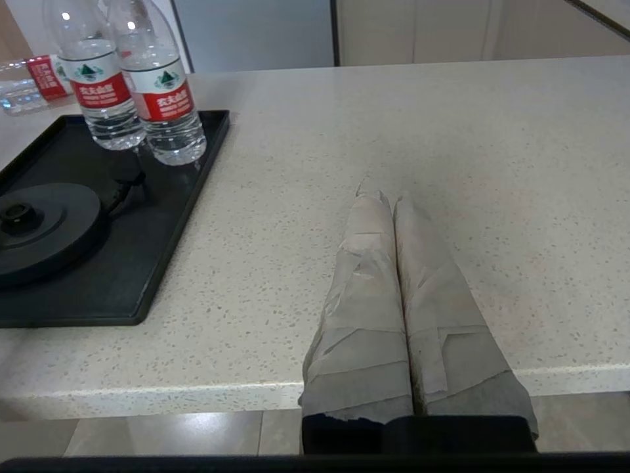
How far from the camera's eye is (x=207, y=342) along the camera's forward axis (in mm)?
330

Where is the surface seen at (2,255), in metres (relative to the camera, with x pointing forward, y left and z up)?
(0.403, 0.281, -0.017)

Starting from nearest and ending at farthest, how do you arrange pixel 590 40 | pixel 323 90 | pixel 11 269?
pixel 11 269
pixel 323 90
pixel 590 40

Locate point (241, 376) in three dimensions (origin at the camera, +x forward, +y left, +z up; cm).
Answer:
(30.6, 5.2, -10.0)

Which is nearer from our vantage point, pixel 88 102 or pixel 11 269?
pixel 11 269

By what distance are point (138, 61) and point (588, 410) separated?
1.232 metres

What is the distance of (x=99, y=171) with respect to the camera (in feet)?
1.716

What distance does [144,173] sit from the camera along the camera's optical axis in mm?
496

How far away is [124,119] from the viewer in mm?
547

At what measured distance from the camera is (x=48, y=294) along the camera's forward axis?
0.386 m

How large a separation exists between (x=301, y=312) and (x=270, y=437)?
0.911 metres

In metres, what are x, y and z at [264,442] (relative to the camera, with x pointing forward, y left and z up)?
(1.107, 0.130, -0.537)

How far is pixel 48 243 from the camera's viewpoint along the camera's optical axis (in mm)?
409

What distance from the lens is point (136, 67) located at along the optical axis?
0.455 m

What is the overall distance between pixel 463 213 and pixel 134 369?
0.311 metres

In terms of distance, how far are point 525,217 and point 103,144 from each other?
50.9 cm

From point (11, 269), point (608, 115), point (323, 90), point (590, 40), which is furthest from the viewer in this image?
point (590, 40)

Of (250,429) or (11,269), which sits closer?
(11,269)

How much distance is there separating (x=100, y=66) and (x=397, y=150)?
1.157ft

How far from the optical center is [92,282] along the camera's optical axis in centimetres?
39.0

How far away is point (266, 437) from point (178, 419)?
258mm

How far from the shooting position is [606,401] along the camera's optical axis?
1.024 meters

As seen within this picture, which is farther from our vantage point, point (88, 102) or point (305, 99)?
point (305, 99)
